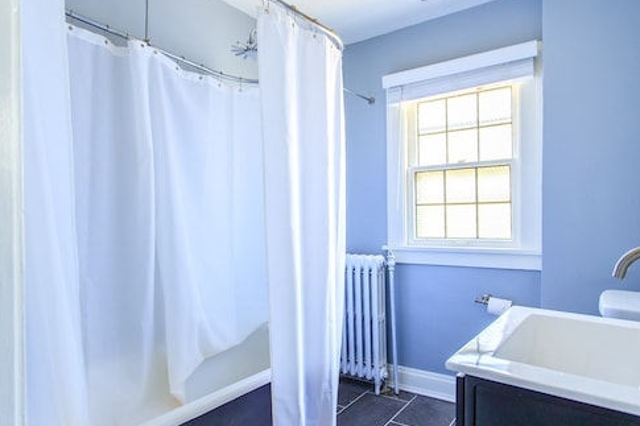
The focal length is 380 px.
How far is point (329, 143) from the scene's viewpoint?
6.06 ft

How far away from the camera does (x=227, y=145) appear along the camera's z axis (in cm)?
224

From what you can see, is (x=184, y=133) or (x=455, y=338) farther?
(x=455, y=338)

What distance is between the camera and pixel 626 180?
184cm

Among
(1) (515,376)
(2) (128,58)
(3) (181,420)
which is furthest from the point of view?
(2) (128,58)

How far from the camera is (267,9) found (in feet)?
5.11

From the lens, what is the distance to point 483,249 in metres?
2.32

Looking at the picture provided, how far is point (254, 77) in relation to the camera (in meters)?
2.60

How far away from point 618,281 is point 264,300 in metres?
1.90

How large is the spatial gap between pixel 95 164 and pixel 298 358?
1208mm

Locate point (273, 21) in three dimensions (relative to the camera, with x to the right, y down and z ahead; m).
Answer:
(-0.19, -0.80, 1.58)

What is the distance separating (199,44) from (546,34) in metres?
1.95

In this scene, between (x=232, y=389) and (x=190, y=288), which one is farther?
(x=190, y=288)

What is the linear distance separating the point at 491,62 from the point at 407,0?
2.07 feet

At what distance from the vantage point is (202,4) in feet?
7.43

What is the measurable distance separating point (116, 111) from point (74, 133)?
0.22 m

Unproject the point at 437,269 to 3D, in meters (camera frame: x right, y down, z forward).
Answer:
(0.77, 0.37, 2.49)

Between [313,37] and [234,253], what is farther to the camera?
[234,253]

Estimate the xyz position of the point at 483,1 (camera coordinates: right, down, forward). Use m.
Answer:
(1.00, -1.29, 2.30)

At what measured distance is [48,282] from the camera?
45.3 inches

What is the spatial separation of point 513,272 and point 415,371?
935 mm

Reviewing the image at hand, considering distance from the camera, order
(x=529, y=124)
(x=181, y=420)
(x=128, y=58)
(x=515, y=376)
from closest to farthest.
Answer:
(x=515, y=376), (x=181, y=420), (x=128, y=58), (x=529, y=124)

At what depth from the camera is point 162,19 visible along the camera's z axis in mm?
2052
